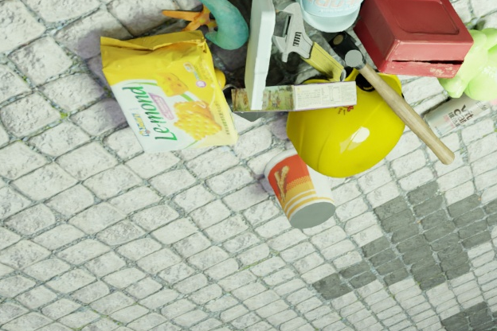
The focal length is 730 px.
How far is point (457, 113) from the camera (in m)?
1.431
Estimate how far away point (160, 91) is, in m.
1.074
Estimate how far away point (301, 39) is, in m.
1.128
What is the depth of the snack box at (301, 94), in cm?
117.5
